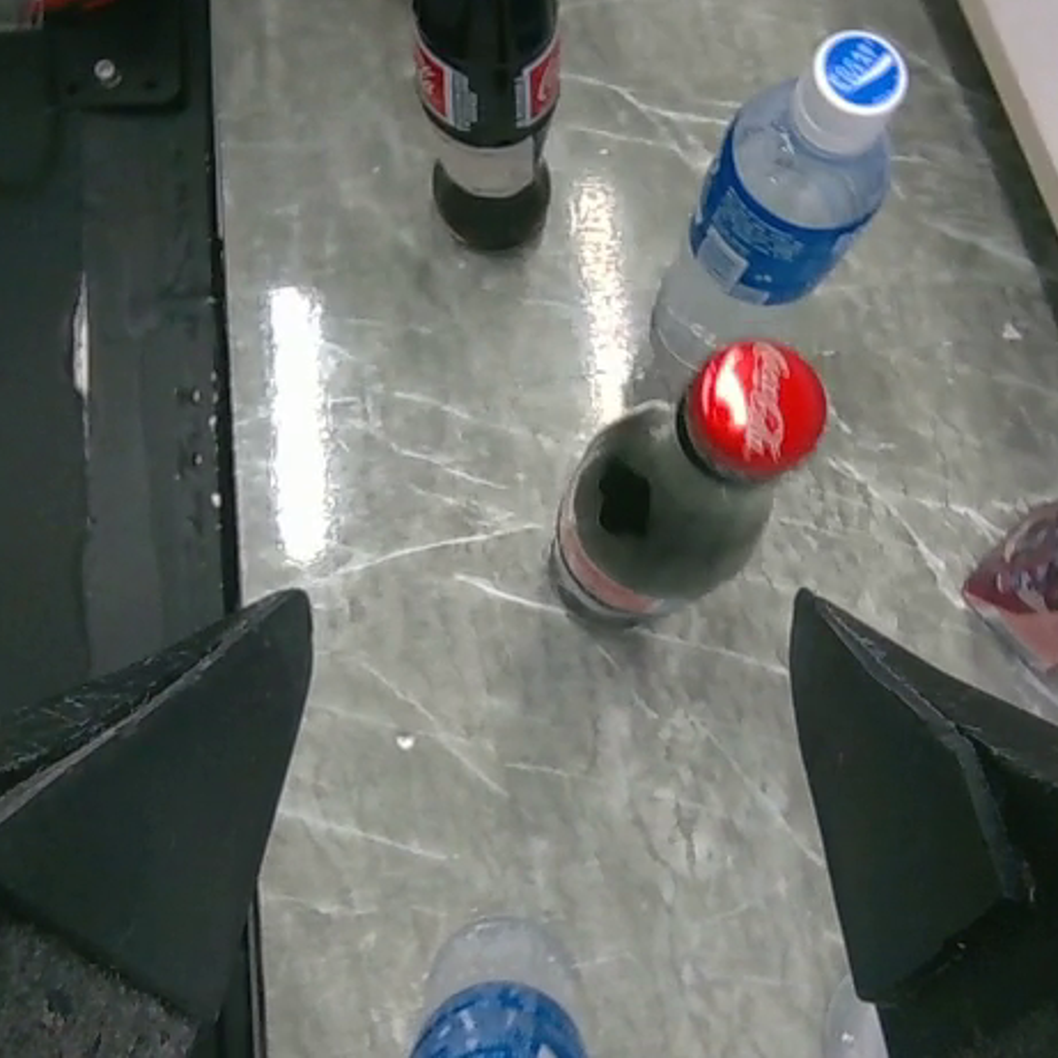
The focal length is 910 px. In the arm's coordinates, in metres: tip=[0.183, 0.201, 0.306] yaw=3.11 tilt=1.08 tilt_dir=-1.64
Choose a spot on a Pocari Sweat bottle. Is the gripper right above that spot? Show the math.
Pocari Sweat bottle: at (797, 180)
Where the gripper would land: (526, 661)
Gap right in the image ≈ 0.088 m
Gap up in the image ≈ 0.157 m
Image right, in the arm's axes = (cos(yaw), sin(yaw)) = (cos(3.11), sin(3.11)) = (-1.000, 0.032)
Image up, in the arm's axes = (-sin(yaw), cos(yaw)) = (-0.032, -1.000)
Move = gap right × image right + gap up × image up = 0.088 × (-1.000, 0.032) + 0.157 × (-0.032, -1.000) = (-0.093, -0.154) m
New position = tip + move = (0.183, 0.201) + (-0.093, -0.154) = (0.090, 0.047) m
Distance to move = √((-0.093)² + (-0.154)²) = 0.180 m
Lined up (within 0.02 m)? 0.180 ≥ 0.02, so no
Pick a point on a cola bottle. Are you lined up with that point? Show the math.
Cola bottle: at (480, 8)
Where the gripper would land: (526, 661)
Gap right in the image ≈ -0.021 m
Gap up in the image ≈ 0.220 m
Image right, in the arm's axes = (cos(yaw), sin(yaw)) = (cos(3.11), sin(3.11)) = (-1.000, 0.032)
Image up, in the arm's axes = (-sin(yaw), cos(yaw)) = (-0.032, -1.000)
Move = gap right × image right + gap up × image up = -0.021 × (-1.000, 0.032) + 0.220 × (-0.032, -1.000) = (0.014, -0.221) m
New position = tip + move = (0.183, 0.201) + (0.014, -0.221) = (0.197, -0.020) m
Distance to move = √(0.014² + (-0.221)²) = 0.221 m
Lined up (within 0.02 m)? 0.221 ≥ 0.02, so no
